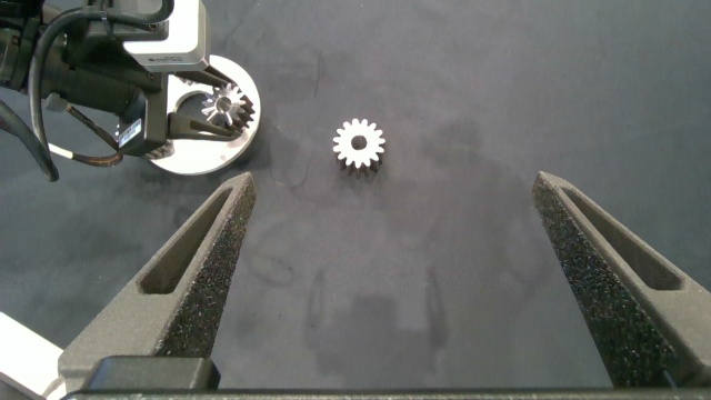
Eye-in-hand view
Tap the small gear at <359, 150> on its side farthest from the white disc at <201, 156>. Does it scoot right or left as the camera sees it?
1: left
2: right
1
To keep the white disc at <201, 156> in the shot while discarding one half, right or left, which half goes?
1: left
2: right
2
